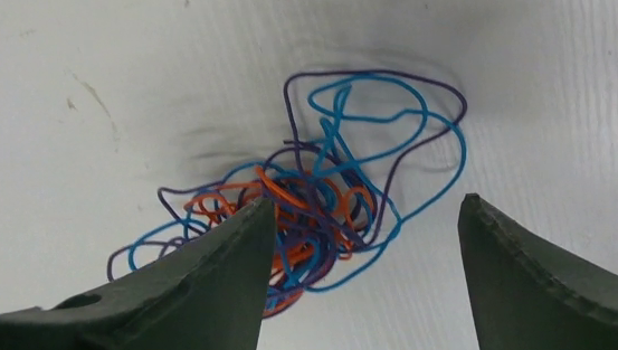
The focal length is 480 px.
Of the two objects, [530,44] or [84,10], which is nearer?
[530,44]

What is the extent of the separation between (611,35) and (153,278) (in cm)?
16.3

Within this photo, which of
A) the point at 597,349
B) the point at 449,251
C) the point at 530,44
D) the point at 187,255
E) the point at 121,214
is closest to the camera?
the point at 597,349

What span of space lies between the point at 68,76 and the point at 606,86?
23.7 cm

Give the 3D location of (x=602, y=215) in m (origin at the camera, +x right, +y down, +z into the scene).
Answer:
(0.120, 0.017, 0.184)

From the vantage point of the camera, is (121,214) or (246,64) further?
(121,214)

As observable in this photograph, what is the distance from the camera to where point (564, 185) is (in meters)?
0.184

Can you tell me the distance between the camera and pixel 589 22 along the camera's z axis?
15.6 centimetres

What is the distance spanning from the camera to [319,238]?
0.197m

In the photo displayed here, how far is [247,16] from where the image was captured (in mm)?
199

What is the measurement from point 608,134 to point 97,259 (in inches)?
10.70

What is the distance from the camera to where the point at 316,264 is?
201 mm

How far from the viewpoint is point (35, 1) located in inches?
9.06

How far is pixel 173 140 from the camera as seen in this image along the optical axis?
0.239 metres

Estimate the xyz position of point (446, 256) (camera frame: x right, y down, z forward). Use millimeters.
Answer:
(63, 37, 218)

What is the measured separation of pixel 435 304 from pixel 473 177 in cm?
7.2

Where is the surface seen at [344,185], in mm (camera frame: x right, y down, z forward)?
(16, 4, 215)

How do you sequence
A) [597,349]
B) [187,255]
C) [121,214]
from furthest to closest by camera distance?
[121,214] → [187,255] → [597,349]

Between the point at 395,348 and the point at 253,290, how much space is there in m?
0.152

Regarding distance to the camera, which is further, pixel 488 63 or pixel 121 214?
pixel 121 214

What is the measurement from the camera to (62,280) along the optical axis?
12.32 inches

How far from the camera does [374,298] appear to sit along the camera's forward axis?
0.242m

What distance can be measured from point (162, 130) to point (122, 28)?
4.9cm
